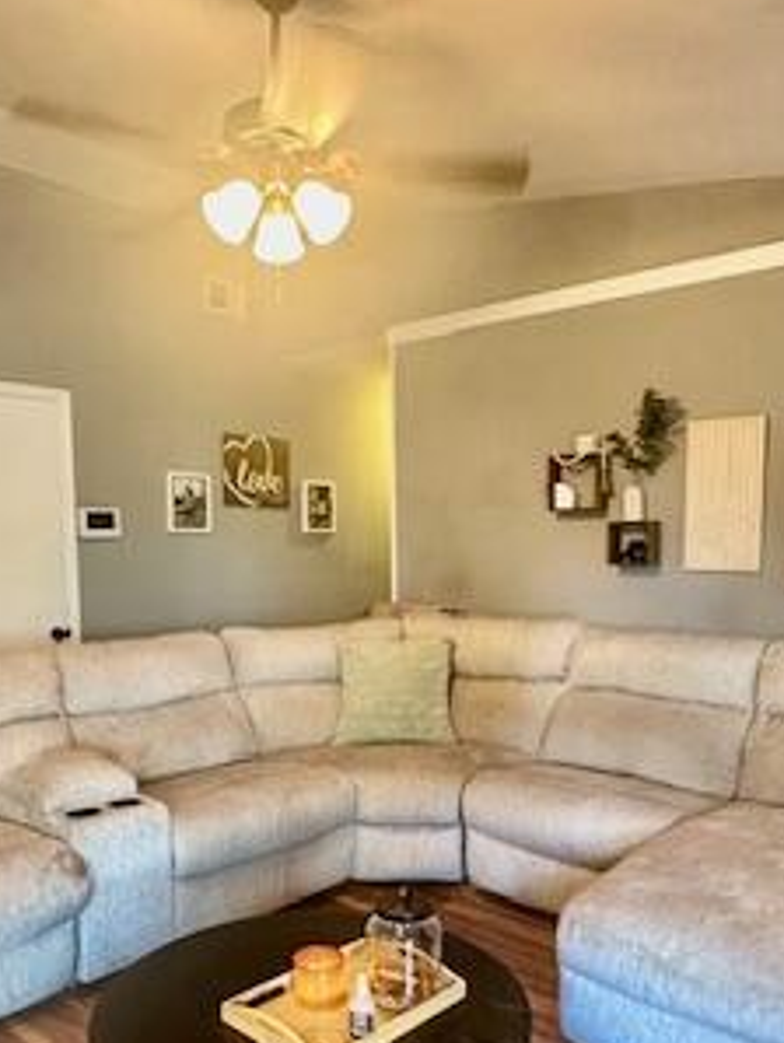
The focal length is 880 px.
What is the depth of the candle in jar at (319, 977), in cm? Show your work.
Edges: (319, 944), (319, 1010)
True size ≈ 13.3 cm
Size in pixels = 1010 - 944 = 66 px
Distance = focal length * true size / size in pixels = 880 * 13.3 / 66 = 177.3 cm
